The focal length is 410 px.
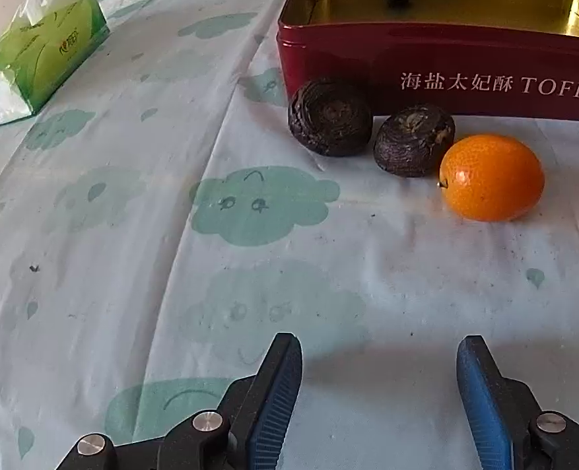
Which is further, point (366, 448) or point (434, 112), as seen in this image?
point (434, 112)

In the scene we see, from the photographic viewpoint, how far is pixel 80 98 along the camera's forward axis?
11.05 inches

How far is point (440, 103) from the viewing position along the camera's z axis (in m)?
0.186

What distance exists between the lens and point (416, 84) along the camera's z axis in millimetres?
180

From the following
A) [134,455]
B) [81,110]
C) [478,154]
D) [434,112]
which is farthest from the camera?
[81,110]

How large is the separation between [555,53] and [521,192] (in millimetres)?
85

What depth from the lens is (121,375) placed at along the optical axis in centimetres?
13.9

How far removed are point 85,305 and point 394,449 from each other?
5.35 inches

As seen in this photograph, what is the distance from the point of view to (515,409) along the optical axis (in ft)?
0.231

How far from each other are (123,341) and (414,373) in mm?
109

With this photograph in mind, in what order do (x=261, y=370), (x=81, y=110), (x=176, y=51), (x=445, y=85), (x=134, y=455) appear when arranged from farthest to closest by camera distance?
(x=176, y=51) > (x=81, y=110) > (x=445, y=85) > (x=261, y=370) > (x=134, y=455)

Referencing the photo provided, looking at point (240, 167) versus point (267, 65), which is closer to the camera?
point (240, 167)

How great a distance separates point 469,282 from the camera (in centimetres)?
13.4

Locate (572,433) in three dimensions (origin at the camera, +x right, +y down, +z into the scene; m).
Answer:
(0.053, 0.040, 0.059)

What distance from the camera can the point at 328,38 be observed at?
16.9cm

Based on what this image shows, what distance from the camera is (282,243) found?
160 mm

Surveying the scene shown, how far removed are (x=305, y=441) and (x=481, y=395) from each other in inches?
2.30

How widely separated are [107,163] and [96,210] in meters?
0.036

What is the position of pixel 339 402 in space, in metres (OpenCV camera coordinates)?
(0.014, 0.053, 0.119)

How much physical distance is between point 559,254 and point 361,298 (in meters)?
0.080

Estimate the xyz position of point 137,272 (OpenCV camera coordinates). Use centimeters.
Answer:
(-6.6, 1.6, 16.6)

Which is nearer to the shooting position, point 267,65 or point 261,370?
point 261,370

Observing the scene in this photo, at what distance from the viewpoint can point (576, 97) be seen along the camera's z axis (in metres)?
0.164
